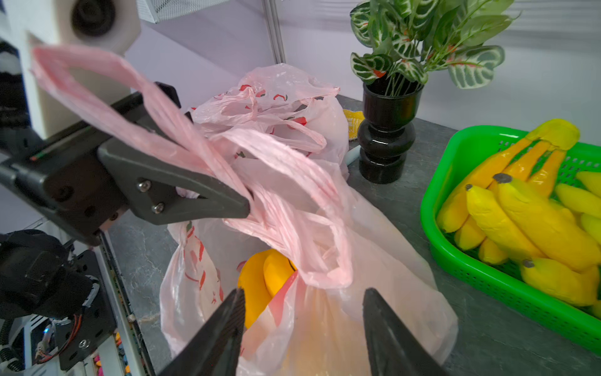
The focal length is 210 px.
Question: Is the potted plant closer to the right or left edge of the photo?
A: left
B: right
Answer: B

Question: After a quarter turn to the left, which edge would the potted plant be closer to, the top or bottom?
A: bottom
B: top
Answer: B

